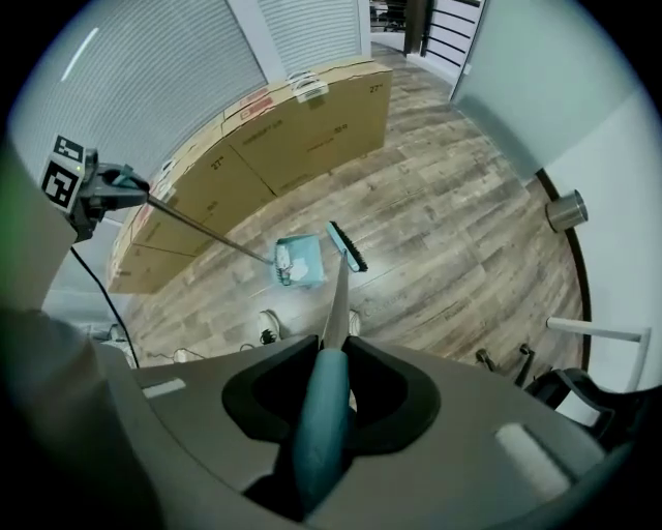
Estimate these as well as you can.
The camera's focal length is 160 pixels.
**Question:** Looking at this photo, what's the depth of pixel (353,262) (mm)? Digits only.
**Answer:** 675

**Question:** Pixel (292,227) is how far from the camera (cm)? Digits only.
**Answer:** 78.5

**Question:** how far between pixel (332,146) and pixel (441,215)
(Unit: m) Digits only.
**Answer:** 0.638

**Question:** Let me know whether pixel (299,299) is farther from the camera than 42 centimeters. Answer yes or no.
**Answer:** yes

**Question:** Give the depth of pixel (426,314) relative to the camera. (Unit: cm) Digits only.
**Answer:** 63.8

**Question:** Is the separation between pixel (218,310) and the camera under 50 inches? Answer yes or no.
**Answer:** yes

